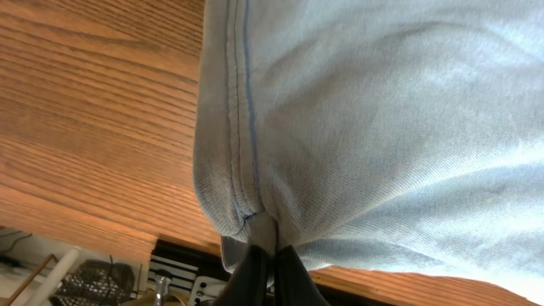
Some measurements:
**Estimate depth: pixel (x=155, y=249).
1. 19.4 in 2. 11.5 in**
2.

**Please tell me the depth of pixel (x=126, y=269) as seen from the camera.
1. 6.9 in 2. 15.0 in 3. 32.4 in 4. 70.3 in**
4.

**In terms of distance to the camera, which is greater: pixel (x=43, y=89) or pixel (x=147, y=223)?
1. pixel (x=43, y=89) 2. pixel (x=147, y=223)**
2.

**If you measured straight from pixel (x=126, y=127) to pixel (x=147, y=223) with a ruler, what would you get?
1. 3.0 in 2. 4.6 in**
2.

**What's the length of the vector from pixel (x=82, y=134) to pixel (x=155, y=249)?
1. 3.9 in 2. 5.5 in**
2.

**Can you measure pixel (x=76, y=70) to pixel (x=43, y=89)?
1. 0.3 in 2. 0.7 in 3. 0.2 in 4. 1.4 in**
4.

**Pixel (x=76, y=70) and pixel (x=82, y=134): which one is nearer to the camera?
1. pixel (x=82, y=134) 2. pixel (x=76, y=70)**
2.

